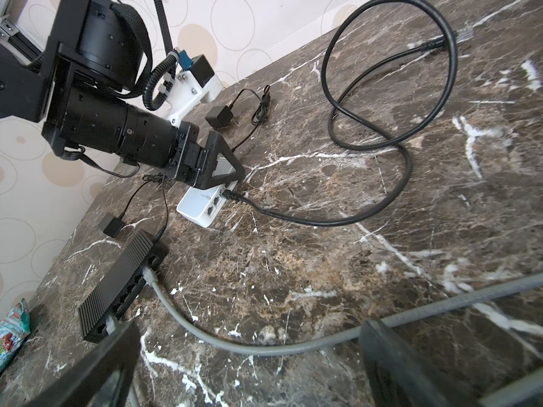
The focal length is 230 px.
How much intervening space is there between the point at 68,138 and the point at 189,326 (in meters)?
0.211

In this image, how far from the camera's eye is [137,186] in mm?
524

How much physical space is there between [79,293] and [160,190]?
228 millimetres

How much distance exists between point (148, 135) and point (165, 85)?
0.061 m

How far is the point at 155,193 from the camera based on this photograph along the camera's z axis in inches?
18.09

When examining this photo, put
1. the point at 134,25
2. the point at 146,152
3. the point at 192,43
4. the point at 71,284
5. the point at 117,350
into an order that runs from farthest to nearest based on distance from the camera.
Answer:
1. the point at 192,43
2. the point at 71,284
3. the point at 146,152
4. the point at 134,25
5. the point at 117,350

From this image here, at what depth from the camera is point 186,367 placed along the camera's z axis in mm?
219

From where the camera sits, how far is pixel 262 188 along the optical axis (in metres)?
0.306

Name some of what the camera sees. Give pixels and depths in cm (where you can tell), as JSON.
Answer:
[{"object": "grey cable", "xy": [243, 347]}, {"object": "black switch", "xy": [118, 292], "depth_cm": 29.5}, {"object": "loose plug", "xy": [463, 34], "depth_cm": 28.4}, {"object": "thick black cable", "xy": [366, 211]}]

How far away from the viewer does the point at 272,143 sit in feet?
1.153

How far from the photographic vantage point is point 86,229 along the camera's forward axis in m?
0.550

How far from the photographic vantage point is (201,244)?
1.002 feet

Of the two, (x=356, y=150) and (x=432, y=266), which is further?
(x=356, y=150)

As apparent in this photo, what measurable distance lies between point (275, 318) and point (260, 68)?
1.840ft

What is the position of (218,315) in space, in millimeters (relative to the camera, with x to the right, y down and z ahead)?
(-56, 109, 233)

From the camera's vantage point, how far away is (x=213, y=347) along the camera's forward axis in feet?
0.710

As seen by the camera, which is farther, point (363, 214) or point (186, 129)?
point (186, 129)

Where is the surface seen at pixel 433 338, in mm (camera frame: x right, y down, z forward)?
(101, 80, 154)
